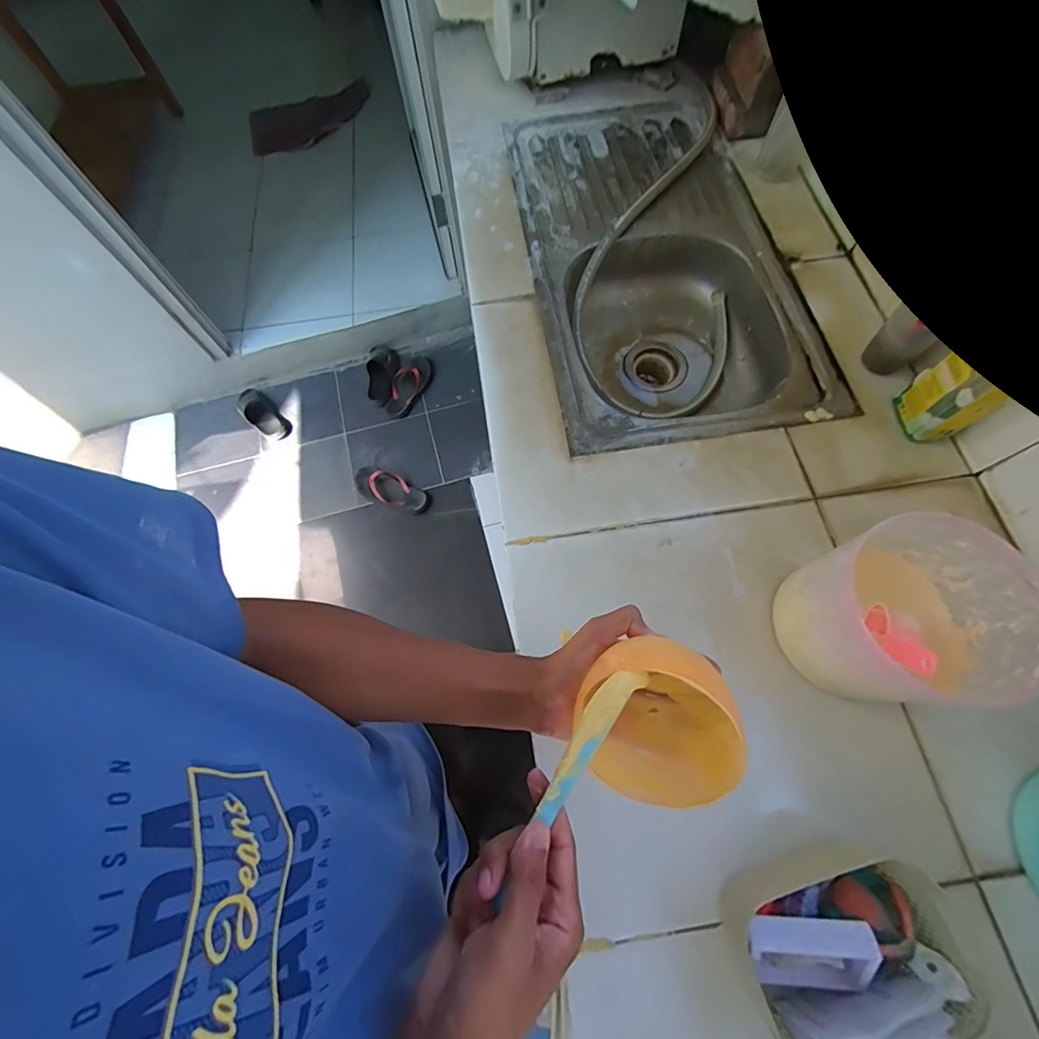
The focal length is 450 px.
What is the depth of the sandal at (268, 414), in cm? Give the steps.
Edge pixels: (242, 392), (286, 437)
Physical size ≈ 22.8 cm
Size in the image = sqrt((286 - 242)^2 + (437 - 392)^2) = 63 px
Distance = focal length * physical size / size in the image = 450 * 22.8 / 63 = 162.9 cm
